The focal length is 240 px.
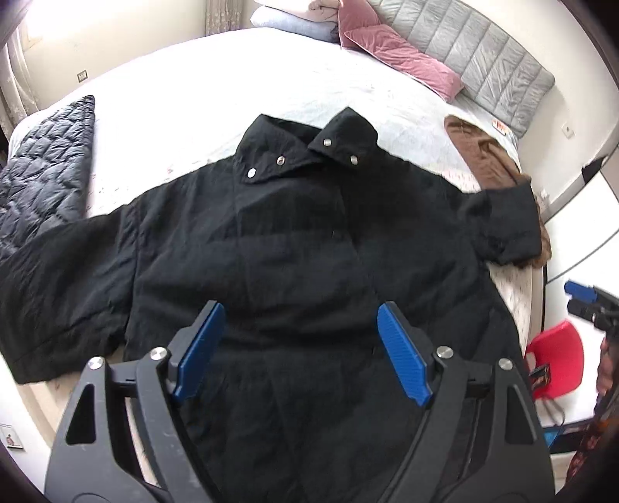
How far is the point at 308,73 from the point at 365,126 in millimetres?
468

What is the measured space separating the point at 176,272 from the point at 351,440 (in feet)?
0.85

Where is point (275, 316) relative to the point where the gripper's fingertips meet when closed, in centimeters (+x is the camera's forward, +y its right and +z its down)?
(9.8, -2.5, 3.7)

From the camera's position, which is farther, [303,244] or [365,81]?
[365,81]

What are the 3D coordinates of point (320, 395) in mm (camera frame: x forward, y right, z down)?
(211, 20, 158)

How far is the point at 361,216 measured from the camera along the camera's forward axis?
318mm

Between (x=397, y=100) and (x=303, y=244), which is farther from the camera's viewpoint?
(x=397, y=100)

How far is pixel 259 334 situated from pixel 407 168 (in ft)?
1.26

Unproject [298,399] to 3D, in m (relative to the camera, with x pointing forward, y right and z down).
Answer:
(0.204, -0.003, 0.157)

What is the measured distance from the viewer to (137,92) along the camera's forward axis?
463 mm

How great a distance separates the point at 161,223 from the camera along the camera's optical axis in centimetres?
24.6

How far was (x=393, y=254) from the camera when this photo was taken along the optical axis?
0.30 m

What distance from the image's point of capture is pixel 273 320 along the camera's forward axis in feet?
0.75

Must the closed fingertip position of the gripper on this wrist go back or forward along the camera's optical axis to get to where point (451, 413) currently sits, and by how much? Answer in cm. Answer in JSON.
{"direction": "back", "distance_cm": 8.7}

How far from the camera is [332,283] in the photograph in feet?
0.84

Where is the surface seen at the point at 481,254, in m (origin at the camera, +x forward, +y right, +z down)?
(0.329, 0.318, 0.019)

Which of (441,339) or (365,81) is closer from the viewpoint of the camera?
(441,339)

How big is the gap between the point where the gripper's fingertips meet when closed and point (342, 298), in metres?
0.13

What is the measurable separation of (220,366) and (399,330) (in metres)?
0.18

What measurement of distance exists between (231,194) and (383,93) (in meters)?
0.71

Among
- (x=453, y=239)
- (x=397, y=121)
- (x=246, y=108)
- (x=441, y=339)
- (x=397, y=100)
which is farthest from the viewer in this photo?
(x=397, y=100)

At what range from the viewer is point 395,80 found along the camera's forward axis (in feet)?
2.62

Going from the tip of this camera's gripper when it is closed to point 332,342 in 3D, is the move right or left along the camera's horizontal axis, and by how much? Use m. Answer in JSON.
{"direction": "right", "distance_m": 0.035}

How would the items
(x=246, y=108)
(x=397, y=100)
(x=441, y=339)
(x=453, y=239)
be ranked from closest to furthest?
(x=441, y=339), (x=453, y=239), (x=246, y=108), (x=397, y=100)

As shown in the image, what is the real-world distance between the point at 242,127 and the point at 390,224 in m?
0.34

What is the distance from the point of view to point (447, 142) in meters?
0.59

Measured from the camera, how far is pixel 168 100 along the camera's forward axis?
450mm
